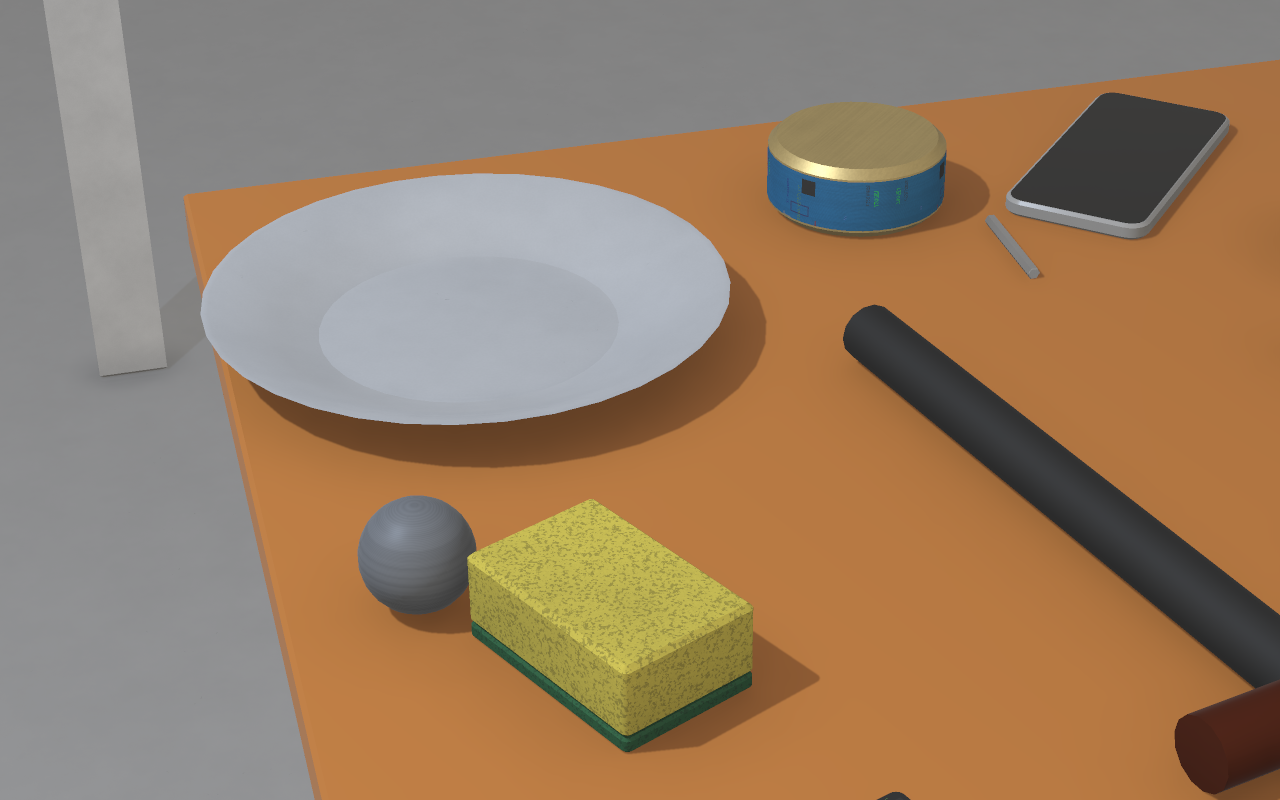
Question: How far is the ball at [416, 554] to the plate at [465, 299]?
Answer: 9.6 inches

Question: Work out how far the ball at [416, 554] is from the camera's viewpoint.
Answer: 32.4 inches

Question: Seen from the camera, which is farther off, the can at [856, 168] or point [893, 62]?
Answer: point [893, 62]

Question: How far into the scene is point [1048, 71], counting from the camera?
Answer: 122.0 inches

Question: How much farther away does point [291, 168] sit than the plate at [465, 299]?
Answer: 71.8 inches

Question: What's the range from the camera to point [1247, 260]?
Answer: 42.4 inches

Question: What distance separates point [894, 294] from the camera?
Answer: 41.5 inches

